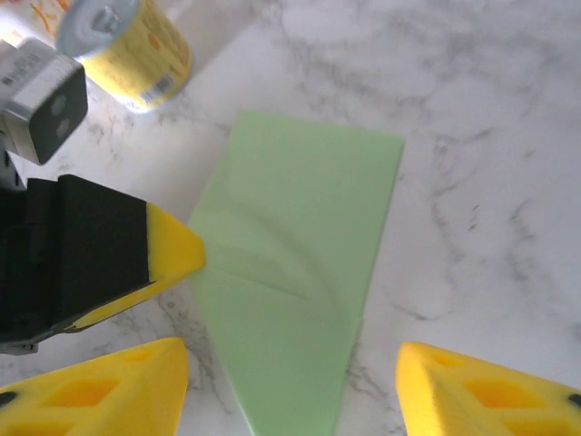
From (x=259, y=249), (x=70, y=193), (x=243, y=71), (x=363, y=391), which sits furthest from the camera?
(x=243, y=71)

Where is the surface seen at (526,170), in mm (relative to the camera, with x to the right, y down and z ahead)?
(112, -24, 168)

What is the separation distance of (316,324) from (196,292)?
0.077 meters

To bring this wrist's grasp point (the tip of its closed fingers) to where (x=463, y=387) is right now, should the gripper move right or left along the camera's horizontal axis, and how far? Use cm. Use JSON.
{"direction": "right", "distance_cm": 3.2}

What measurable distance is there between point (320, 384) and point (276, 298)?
1.90 inches

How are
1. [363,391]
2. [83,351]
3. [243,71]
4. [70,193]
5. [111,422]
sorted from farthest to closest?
[243,71] → [83,351] → [363,391] → [70,193] → [111,422]

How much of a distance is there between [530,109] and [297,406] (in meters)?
0.186

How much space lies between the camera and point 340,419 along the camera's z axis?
0.162 meters

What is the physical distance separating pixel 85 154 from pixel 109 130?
0.029m

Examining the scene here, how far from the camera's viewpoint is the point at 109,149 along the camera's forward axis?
289 millimetres

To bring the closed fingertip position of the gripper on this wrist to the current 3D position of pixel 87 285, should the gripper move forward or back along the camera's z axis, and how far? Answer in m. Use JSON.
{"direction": "forward", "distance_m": 0.040}

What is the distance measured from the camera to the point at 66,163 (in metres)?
0.305

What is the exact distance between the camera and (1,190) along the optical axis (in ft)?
0.403

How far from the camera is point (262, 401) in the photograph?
178 mm

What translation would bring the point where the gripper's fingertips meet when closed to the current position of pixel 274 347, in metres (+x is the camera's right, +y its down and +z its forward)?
(-0.009, 0.029, 0.091)

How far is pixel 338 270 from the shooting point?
0.610 ft

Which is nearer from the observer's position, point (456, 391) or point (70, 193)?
point (456, 391)

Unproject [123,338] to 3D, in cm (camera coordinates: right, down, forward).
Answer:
(-10.5, 7.3, 22.2)

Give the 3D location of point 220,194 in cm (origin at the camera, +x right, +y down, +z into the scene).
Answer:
(-4.5, -1.7, 23.1)

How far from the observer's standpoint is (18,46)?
159mm

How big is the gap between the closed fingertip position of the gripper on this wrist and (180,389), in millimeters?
29

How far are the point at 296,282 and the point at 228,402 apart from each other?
71 millimetres

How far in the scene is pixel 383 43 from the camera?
22.4 cm

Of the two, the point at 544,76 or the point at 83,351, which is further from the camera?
the point at 83,351

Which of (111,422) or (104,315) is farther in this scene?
(104,315)

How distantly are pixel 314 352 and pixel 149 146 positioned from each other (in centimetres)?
19.7

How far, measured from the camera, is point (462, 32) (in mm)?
205
